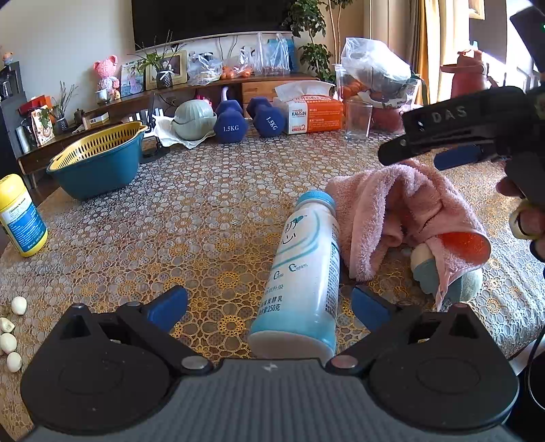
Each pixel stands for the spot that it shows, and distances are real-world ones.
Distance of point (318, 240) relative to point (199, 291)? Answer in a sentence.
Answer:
Taking depth into account, point (199, 291) and point (318, 240) are 4.3 inches apart.
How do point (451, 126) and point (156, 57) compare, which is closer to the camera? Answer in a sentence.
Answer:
Of point (451, 126) and point (156, 57), the shallower in depth is point (451, 126).
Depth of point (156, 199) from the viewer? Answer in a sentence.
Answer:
Point (156, 199) sits 12.9 inches from the camera.
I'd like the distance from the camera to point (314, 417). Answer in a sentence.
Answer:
Looking through the camera, point (314, 417) is about 1.6 inches away.
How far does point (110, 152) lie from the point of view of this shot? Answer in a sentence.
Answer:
The camera is separated from point (110, 152) by 11.5 inches.
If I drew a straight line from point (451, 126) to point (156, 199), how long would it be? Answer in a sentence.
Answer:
The real-world distance between point (451, 126) and point (156, 199) is approximately 13.4 inches.
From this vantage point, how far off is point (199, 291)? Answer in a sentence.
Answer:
The camera's distance to point (199, 291) comes out to 8.2 inches.
